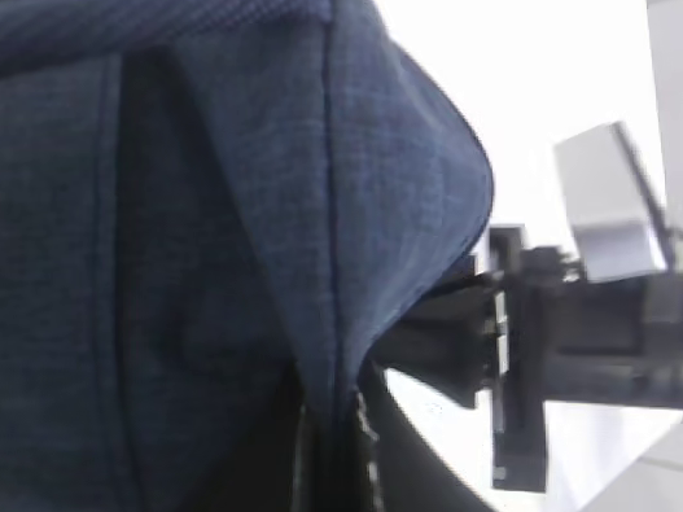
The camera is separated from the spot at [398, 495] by seventy-five millimetres.
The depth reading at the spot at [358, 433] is ninety millimetres.
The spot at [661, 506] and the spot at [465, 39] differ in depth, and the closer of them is the spot at [465, 39].
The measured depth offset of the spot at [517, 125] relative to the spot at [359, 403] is four hundred eighty-eight millimetres.
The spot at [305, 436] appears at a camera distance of eighty-nine millimetres.
